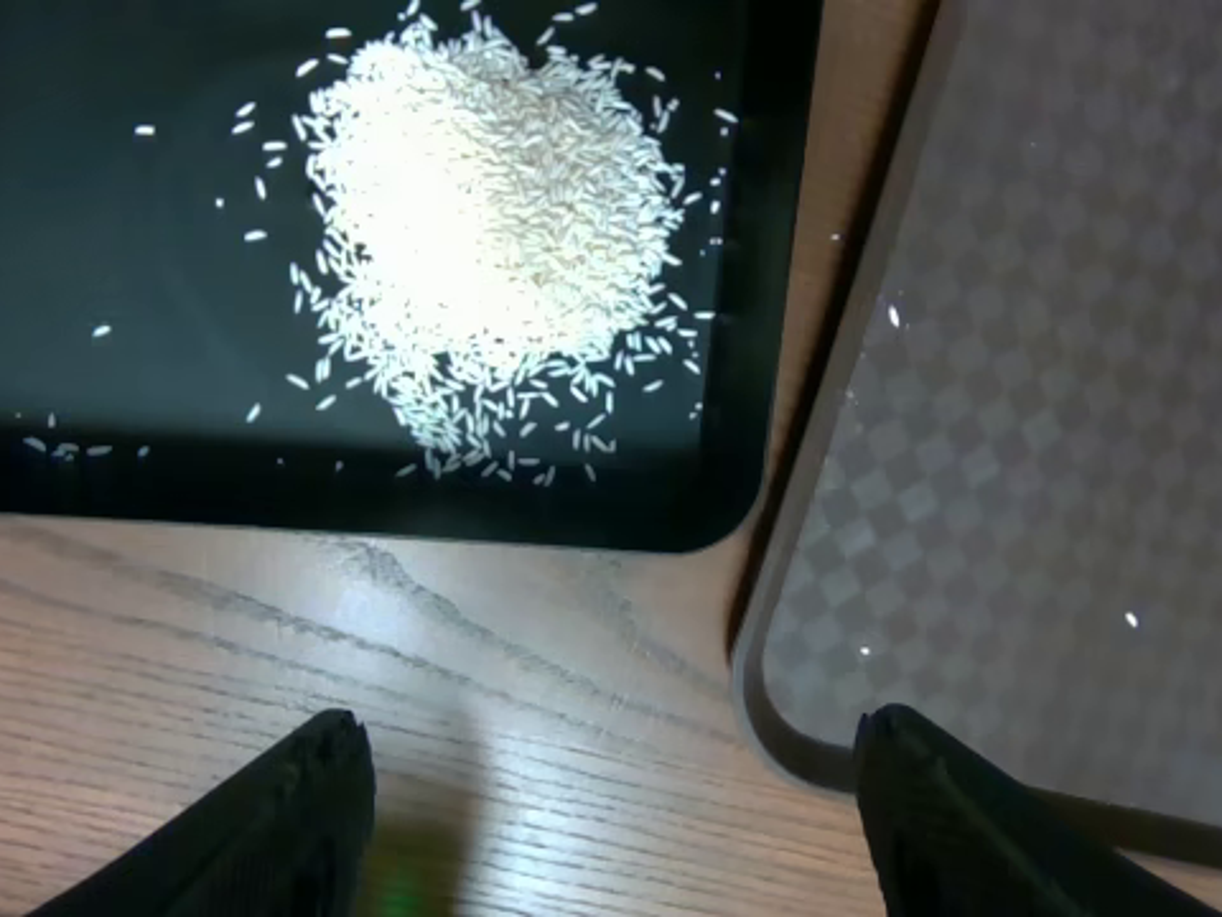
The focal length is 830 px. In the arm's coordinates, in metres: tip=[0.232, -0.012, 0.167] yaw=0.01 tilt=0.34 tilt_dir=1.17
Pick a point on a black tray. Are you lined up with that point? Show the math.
Black tray: at (3, 227)
Spot straight below the gripper: (527, 485)
Error right in the image ≈ -0.151 m
Error up in the image ≈ 0.078 m
Image right, in the arm's axes = (cos(yaw), sin(yaw)) = (cos(0.01), sin(0.01)) = (1.000, 0.010)
Image up, in the arm's axes = (-sin(yaw), cos(yaw)) = (-0.010, 1.000)
Move = error right * image right + error up * image up = -0.151 * (1.000, 0.010) + 0.078 * (-0.010, 1.000) = (-0.152, 0.076) m
Goal = tip + move = (0.232, -0.012) + (-0.152, 0.076) = (0.080, 0.064) m
Length of the move = sqrt((-0.152)^2 + 0.076^2) = 0.170 m
Lined up (within 0.02 m)? 0.170 >= 0.02, so no
